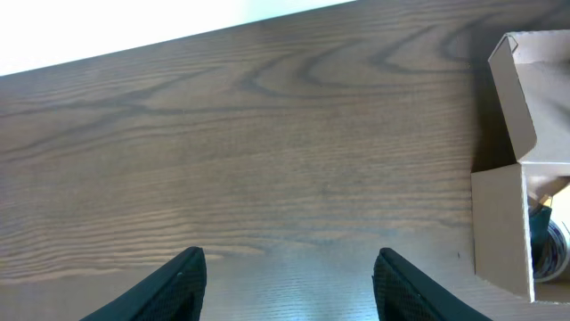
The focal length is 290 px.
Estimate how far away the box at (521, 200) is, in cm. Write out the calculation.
Real span ≈ 27.2 cm
Edges: (521, 32), (521, 295)
Span in pixels = 295 - 32 = 263 px
Distance from the camera = focal length * real span / span in pixels = 290 * 27.2 / 263 = 30.0 cm
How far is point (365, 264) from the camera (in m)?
0.389
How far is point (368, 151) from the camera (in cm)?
40.8
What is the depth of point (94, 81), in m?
0.480
